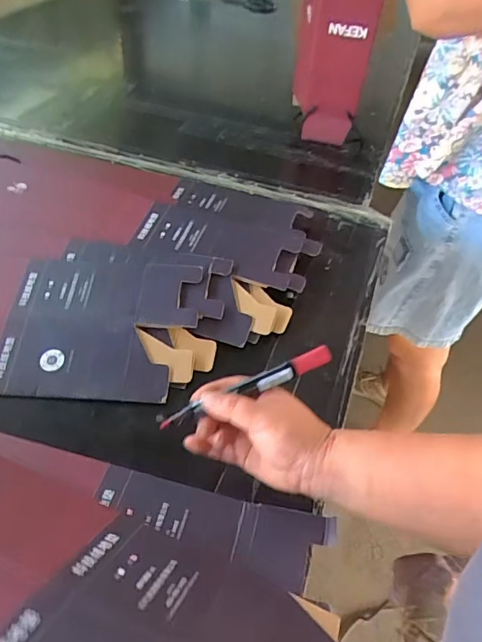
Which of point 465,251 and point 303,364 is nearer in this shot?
point 303,364

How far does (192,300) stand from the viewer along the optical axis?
61.1 cm

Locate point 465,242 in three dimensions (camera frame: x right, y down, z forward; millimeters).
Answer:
(392, -137, 856)

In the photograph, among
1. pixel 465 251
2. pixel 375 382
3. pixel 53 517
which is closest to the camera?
pixel 53 517

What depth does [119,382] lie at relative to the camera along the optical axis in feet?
1.778

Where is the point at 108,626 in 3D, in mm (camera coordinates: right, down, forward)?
(-88, 203, 316)

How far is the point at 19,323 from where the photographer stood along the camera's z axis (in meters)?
0.578

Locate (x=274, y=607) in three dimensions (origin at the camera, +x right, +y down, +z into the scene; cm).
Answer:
(2.6, 22.0, 36.8)

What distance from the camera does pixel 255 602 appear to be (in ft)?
1.216

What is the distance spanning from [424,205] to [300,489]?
2.117ft

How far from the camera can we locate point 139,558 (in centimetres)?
38.0

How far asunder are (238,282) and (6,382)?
0.302 meters

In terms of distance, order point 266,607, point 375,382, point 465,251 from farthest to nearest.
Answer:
1. point 375,382
2. point 465,251
3. point 266,607

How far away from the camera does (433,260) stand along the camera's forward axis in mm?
892

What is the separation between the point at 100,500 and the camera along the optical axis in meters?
0.443

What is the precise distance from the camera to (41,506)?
0.413 m

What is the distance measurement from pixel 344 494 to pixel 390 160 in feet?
2.031

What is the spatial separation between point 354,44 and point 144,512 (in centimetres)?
84.6

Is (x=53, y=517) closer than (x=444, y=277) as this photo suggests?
Yes

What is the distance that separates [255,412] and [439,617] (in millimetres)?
607

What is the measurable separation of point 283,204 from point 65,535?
60.1cm

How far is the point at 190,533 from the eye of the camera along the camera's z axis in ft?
1.392
